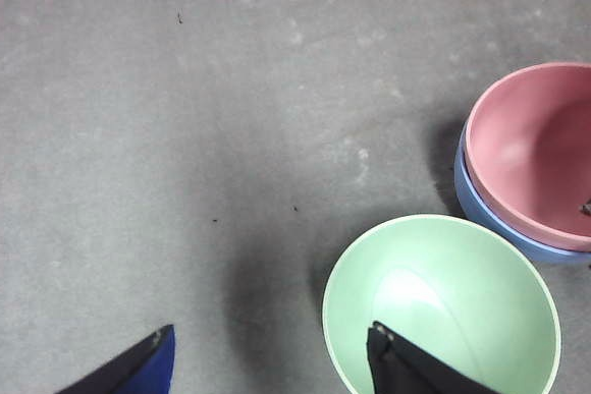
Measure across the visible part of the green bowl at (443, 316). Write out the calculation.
Real size ≈ 14.6 cm
Edge pixels: (322, 324), (555, 306)
Size in pixels = √((555 - 322)² + (324 - 306)²) = 234 px
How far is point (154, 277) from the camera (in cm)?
40.7
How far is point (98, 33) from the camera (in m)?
0.522
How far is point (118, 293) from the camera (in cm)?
40.3
